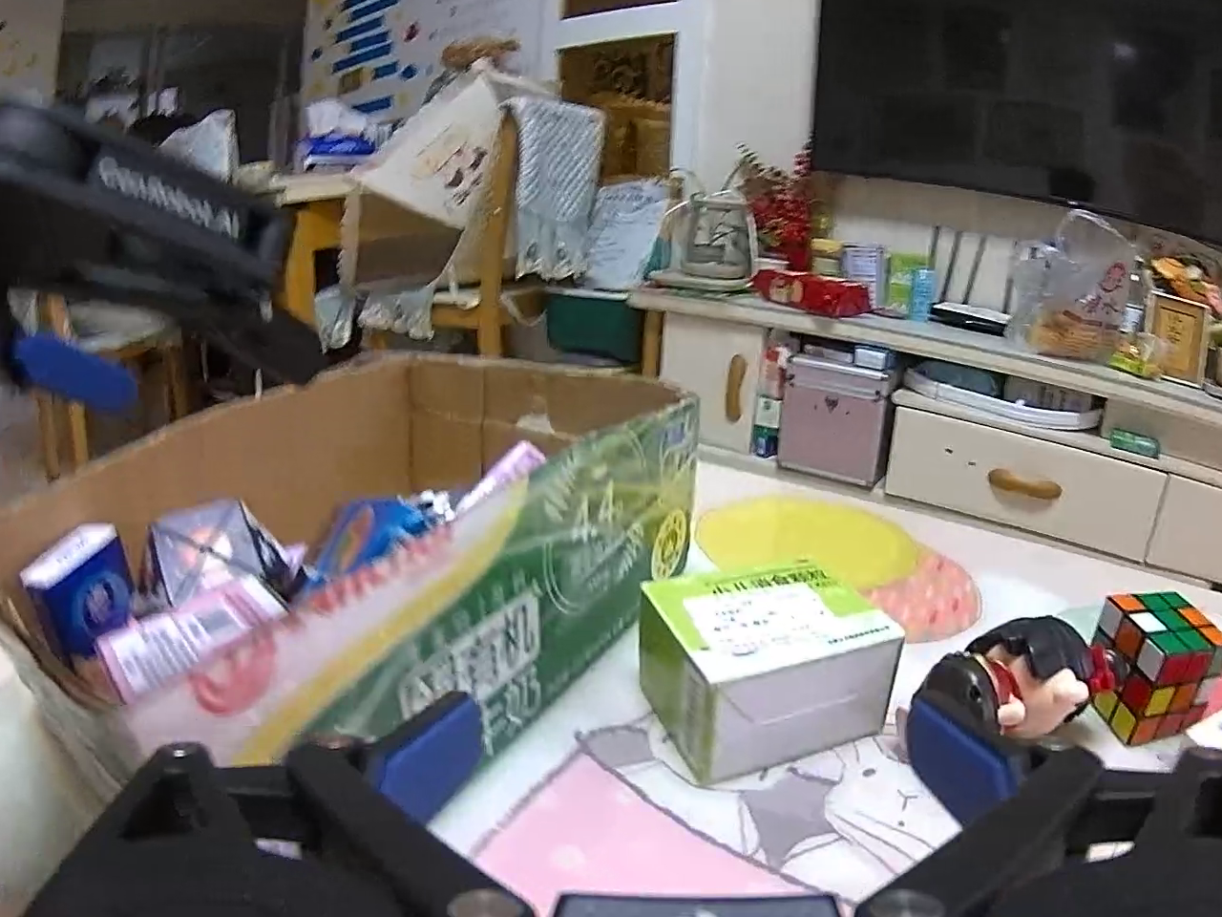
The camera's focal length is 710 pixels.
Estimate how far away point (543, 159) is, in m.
1.321
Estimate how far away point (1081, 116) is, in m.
1.047
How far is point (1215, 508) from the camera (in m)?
0.973
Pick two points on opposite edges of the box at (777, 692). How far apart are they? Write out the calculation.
Physical size ≈ 7.3 cm
Opposite edges: (755, 570), (790, 759)
Size in pixels = √((790 - 755)² + (759 - 570)²) = 192 px
